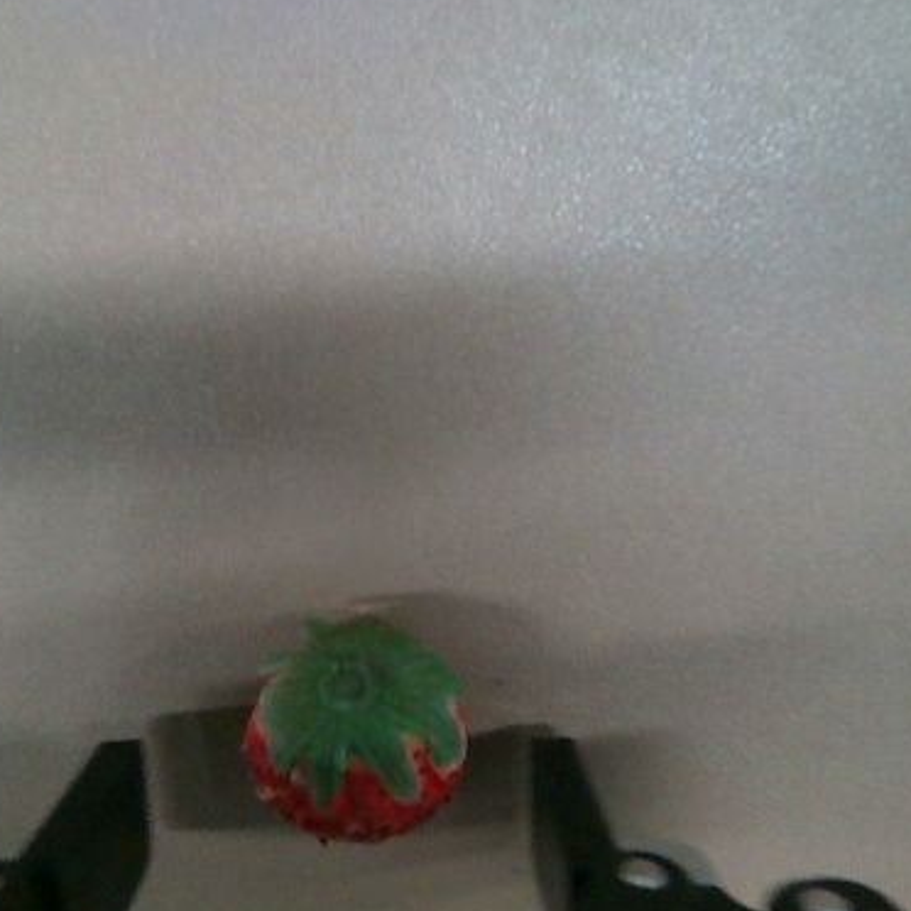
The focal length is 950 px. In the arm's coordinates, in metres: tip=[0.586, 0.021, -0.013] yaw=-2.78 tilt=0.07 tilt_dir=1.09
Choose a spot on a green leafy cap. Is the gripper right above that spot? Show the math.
Green leafy cap: at (358, 745)
Spot straight below the gripper: (338, 779)
Offset right in the image: about 0.007 m
Offset up in the image: about 0.022 m
Image right, in the arm's axes = (cos(yaw), sin(yaw)) = (cos(-2.78), sin(-2.78)) = (-0.935, -0.354)
Image up, in the arm's axes = (-sin(yaw), cos(yaw)) = (0.354, -0.935)
Move = offset right * image right + offset up * image up = 0.007 * (-0.935, -0.354) + 0.022 * (0.354, -0.935) = (0.001, -0.023) m
Goal = tip + move = (0.586, 0.021) + (0.001, -0.023) = (0.587, -0.002) m
Length of the move = sqrt(0.001^2 + (-0.023)^2) = 0.023 m
Lined up (within 0.02 m)? 0.023 >= 0.02, so no
